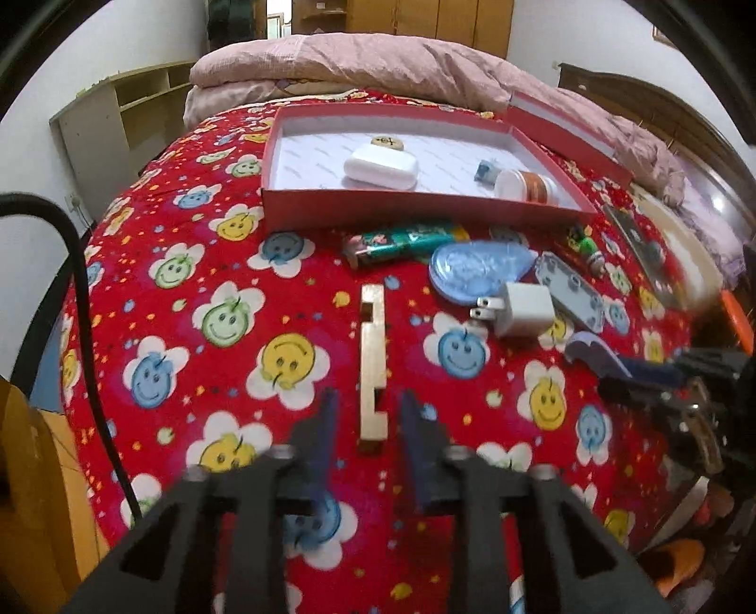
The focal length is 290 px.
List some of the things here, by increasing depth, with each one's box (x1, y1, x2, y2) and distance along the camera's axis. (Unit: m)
- wooden block: [360, 284, 388, 449]; 0.113 m
- white power adapter: [470, 282, 556, 337]; 0.133 m
- blue correction tape: [429, 240, 537, 306]; 0.158 m
- green tube: [343, 222, 470, 269]; 0.162 m
- gray plastic case: [535, 252, 604, 334]; 0.172 m
- white plastic bottle: [494, 170, 559, 206]; 0.179 m
- red cardboard box: [262, 103, 596, 231]; 0.200 m

